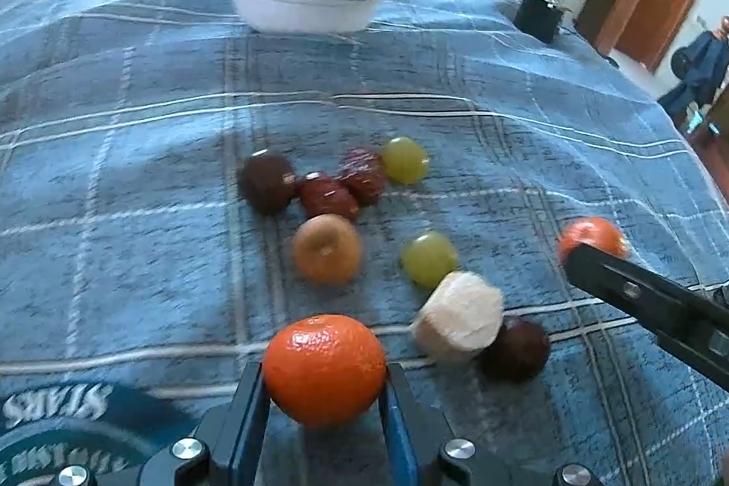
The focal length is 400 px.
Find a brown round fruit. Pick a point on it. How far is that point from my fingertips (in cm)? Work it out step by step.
Where the fingertips would meet: pixel (323, 375), depth ~ 13.1 cm
Brown round fruit: pixel (326, 244), depth ~ 14.4 cm
Forward = object depth - fingertip depth = 14.4 - 13.1 = 1.3 cm
Right of the fingertips ~ 0.1 cm
Down from the fingertips ~ -4.5 cm
Straight-line distance = sqrt(forward**2 + right**2 + down**2) = sqrt(1.3**2 + 0.1**2 + (-4.5)**2) = 4.7 cm
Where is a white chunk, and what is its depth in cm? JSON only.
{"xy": [458, 323], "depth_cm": 12.9}
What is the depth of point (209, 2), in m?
0.275
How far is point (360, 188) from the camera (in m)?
0.174
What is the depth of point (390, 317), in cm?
15.3
